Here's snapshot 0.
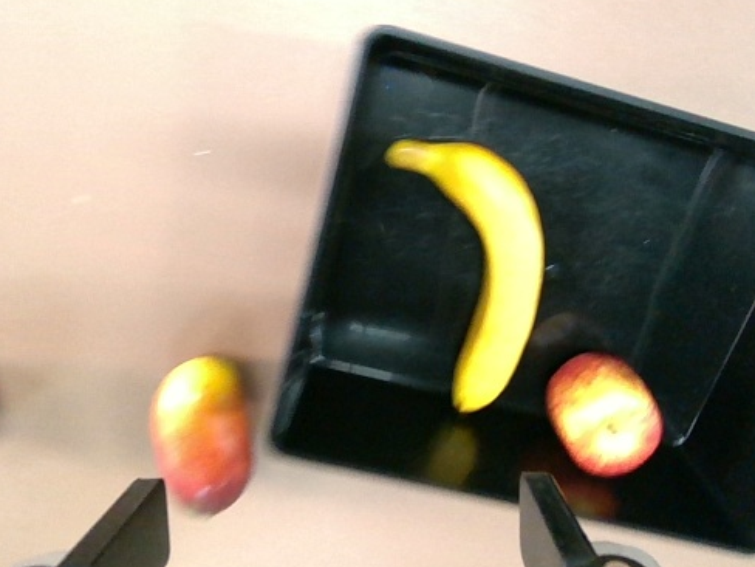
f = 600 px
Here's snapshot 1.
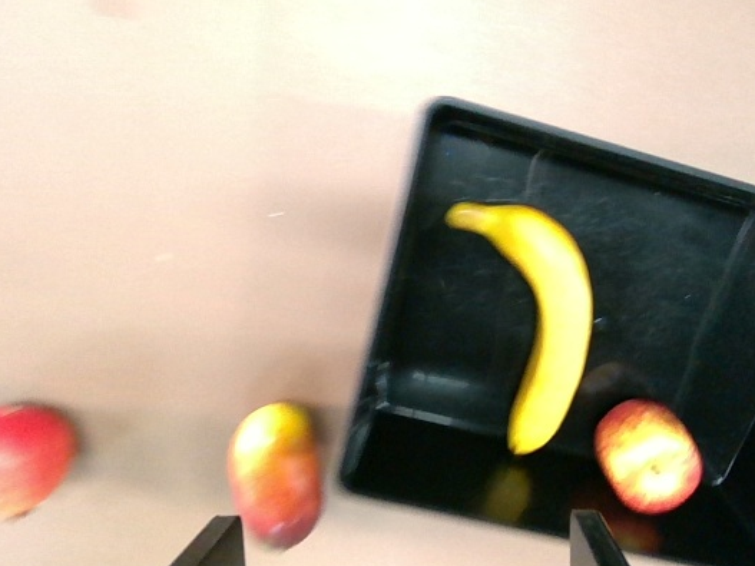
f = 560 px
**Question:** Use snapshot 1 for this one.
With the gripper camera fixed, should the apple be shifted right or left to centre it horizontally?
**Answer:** Left

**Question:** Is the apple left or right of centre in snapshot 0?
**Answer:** Right

